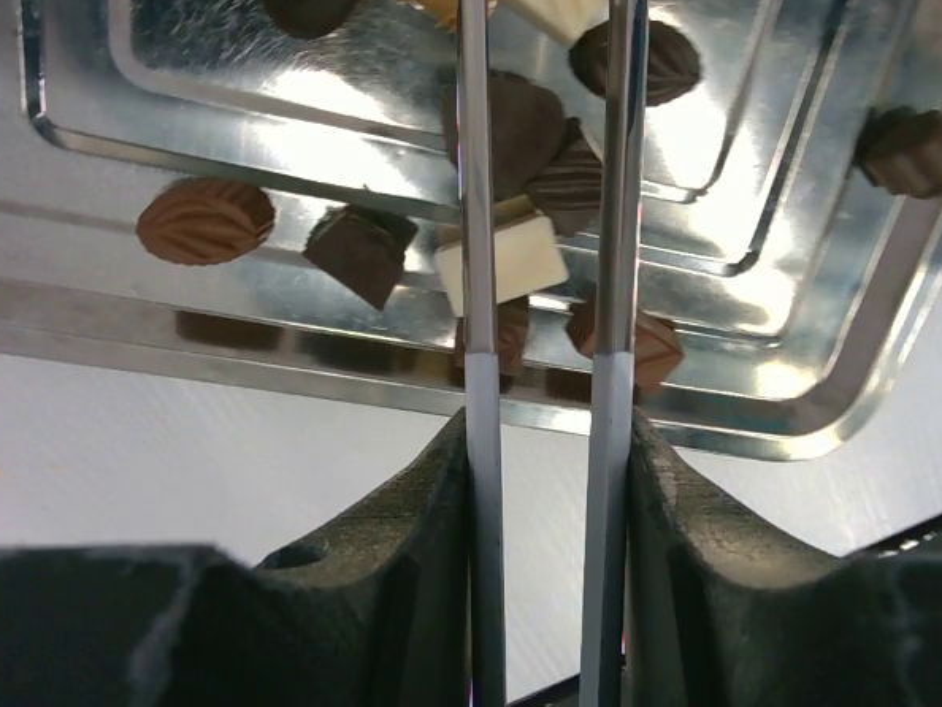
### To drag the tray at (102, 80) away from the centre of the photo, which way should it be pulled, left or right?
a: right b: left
b

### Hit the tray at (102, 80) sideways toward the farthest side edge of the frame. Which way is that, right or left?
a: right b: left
a

